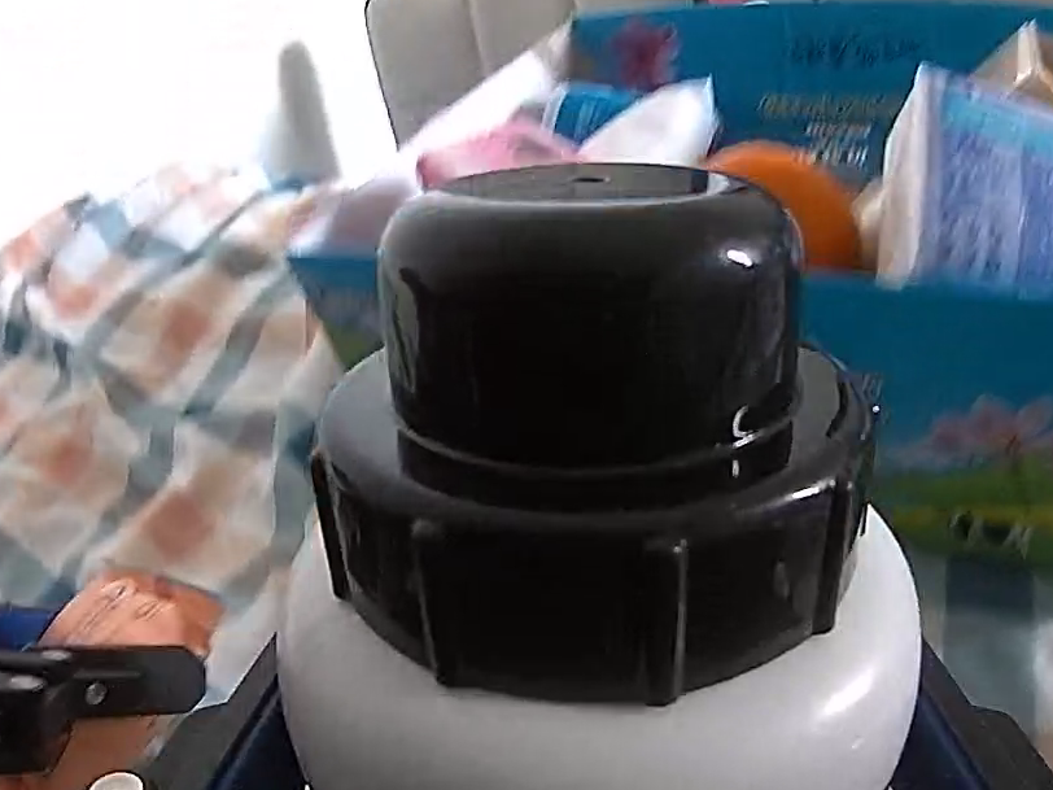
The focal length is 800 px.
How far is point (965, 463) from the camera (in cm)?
23.1
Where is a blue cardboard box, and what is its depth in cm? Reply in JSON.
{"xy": [1045, 430], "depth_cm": 21.0}
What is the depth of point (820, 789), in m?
0.070
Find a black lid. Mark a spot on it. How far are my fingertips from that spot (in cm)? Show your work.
Where the fingertips would meet: pixel (608, 628), depth: about 12.9 cm
Black lid: pixel (591, 471), depth: about 6.6 cm
Ahead = object depth - fingertip depth = 6.6 - 12.9 = -6.3 cm
Right of the fingertips: about -0.2 cm
Down from the fingertips: about -3.1 cm
Straight-line distance = sqrt(ahead^2 + right^2 + down^2) = sqrt((-6.3)^2 + (-0.2)^2 + (-3.1)^2) = 7.0 cm
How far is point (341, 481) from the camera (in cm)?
7.2
